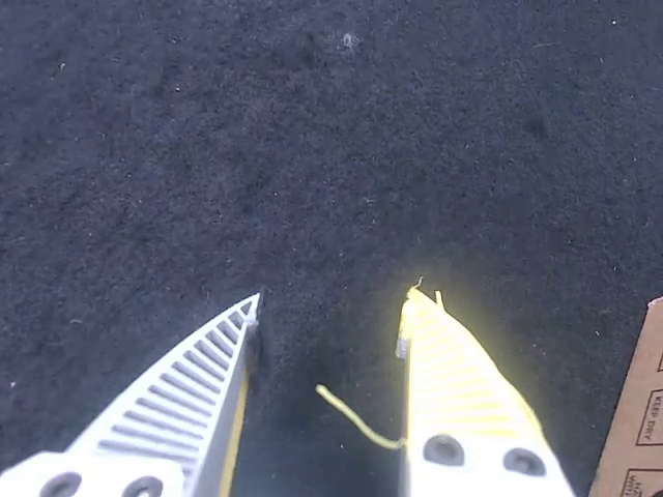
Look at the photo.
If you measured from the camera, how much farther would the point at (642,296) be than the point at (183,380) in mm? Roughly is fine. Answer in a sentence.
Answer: Along the depth axis, the point at (642,296) lies beyond the point at (183,380) by 111 millimetres.
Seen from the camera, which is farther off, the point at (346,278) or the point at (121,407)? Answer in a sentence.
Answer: Of the pair the point at (346,278) and the point at (121,407), the one farther out is the point at (346,278).
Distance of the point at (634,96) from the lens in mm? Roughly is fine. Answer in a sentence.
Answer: The camera sees the point at (634,96) at a depth of 261 millimetres.
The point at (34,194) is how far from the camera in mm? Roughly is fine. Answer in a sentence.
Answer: In camera coordinates, the point at (34,194) has a depth of 168 millimetres.
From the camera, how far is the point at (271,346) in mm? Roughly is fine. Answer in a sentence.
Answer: In camera coordinates, the point at (271,346) has a depth of 165 millimetres.
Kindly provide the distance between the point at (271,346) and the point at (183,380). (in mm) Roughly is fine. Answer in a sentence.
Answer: The 3D distance between the point at (271,346) and the point at (183,380) comes to 68 millimetres.
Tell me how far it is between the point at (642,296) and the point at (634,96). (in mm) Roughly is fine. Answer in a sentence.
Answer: As the crow flies, the point at (642,296) to the point at (634,96) is 121 millimetres.
